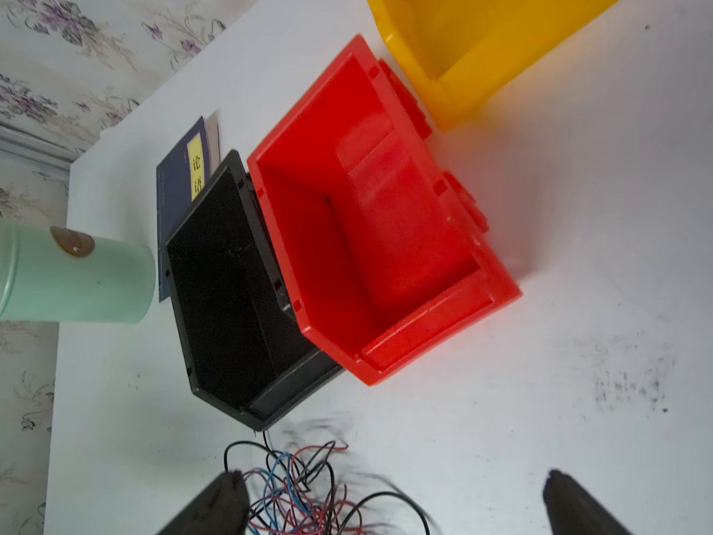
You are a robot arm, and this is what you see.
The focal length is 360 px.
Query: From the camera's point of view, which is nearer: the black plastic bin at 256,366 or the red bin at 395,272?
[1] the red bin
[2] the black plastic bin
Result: 1
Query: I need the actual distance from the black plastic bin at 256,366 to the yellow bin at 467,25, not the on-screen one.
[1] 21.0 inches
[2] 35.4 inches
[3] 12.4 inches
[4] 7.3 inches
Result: 3
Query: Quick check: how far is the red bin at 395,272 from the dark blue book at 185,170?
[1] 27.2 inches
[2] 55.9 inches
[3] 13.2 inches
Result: 3
